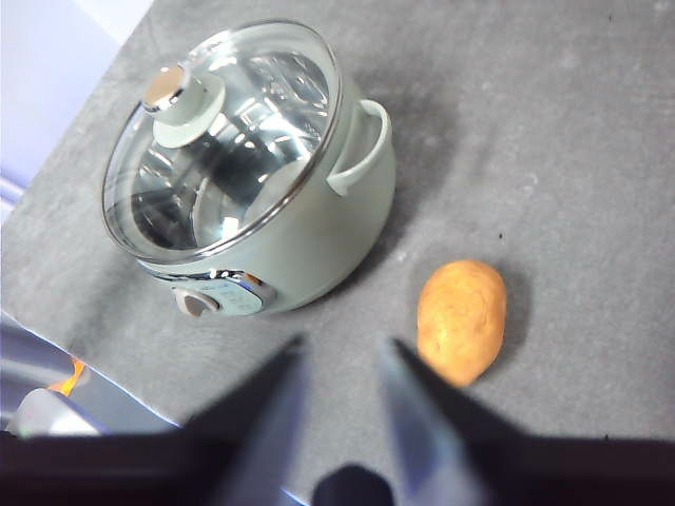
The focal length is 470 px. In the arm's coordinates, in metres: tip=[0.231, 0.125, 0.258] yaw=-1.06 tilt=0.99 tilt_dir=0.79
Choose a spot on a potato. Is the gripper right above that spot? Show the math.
Potato: pixel (461, 320)
Going straight down, the gripper lands at: (484, 468)
Gap right in the picture ≈ 0.008 m, ignoring height (the point only appears left of the landing spot because of the viewpoint)
Gap up in the picture ≈ 0.082 m
Picture right, in the arm's axes = (cos(yaw), sin(yaw)) = (cos(-1.06), sin(-1.06)) = (0.489, -0.872)
Picture up, in the arm's axes = (-sin(yaw), cos(yaw)) = (0.872, 0.489)
Move = gap right × picture right + gap up × picture up = 0.008 × (0.489, -0.872) + 0.082 × (0.872, 0.489) = (0.075, 0.033) m
Goal = tip + move = (0.231, 0.125) + (0.075, 0.033) = (0.306, 0.158) m
Distance to move = √(0.075² + 0.033²) = 0.082 m
Lined up (within 0.02 m)? 0.082 ≥ 0.02, so no
